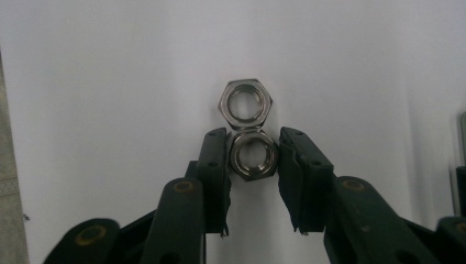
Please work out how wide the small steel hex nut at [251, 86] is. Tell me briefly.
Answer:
Just about 1.9 cm.
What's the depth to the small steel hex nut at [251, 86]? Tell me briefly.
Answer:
Its depth is about 9.0 cm.
